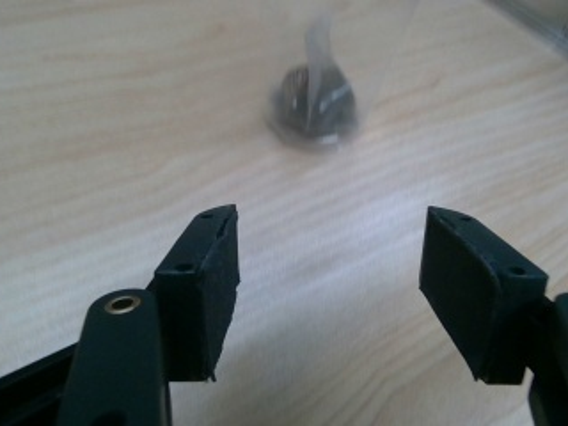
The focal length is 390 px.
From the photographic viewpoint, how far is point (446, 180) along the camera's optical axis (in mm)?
173

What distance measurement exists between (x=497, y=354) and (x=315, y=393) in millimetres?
63

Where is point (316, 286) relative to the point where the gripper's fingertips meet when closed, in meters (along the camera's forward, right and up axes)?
(0.025, 0.000, -0.019)

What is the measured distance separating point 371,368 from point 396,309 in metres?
0.023

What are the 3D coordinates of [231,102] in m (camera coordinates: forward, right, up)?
(0.192, -0.026, 0.055)

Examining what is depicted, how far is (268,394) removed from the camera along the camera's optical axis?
0.117 m

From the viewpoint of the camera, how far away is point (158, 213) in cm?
15.1

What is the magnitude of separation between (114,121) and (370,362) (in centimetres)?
14.9

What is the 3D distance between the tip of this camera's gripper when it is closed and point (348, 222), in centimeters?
4.5

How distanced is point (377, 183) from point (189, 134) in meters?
0.088

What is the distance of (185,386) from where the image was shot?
0.117 meters

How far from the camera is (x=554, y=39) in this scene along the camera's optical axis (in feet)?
0.814

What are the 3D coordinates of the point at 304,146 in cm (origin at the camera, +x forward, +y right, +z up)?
(17.6, 0.9, 3.0)

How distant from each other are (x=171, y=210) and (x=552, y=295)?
0.488 feet

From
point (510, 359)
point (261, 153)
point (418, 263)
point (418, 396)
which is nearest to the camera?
point (510, 359)

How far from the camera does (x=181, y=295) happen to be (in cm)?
7.0

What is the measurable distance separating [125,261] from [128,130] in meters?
0.067

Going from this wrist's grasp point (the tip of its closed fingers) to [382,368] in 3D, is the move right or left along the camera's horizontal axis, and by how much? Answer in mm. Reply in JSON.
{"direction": "right", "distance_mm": 20}

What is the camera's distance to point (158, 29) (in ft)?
0.734

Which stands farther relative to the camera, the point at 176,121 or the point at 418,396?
the point at 176,121

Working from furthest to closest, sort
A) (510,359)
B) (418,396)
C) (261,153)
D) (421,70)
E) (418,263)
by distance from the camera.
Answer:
(421,70), (261,153), (418,263), (418,396), (510,359)

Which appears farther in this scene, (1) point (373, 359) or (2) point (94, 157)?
(2) point (94, 157)

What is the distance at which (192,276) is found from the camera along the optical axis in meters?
0.070

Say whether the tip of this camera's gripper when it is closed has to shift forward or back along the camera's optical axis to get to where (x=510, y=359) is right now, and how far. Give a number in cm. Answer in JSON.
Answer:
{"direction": "back", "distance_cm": 4.2}

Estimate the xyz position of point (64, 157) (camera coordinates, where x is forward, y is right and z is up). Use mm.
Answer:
(164, -92, 24)

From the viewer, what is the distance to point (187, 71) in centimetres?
20.3

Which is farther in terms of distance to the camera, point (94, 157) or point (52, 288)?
point (94, 157)
